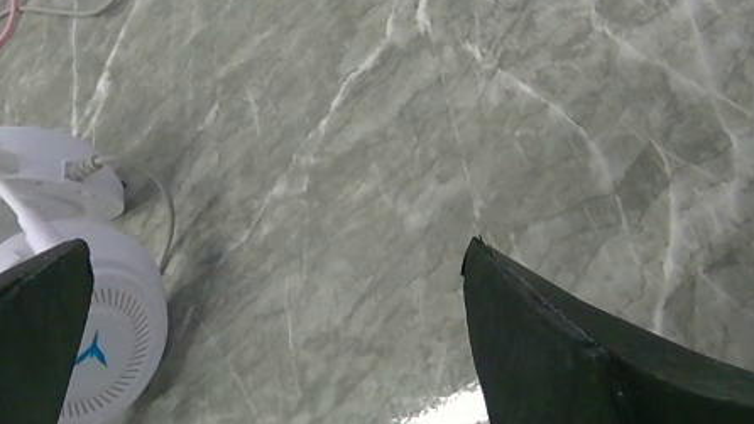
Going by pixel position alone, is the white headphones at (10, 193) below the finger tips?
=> No.
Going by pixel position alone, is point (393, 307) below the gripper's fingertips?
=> Yes.
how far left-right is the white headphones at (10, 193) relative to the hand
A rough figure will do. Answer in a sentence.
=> The arm's lateral step to align the jaws with the white headphones at (10, 193) is 11 centimeters to the left.
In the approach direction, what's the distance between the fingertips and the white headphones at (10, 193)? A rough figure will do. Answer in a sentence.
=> The axial distance from the jaws to the white headphones at (10, 193) is 9 centimeters.
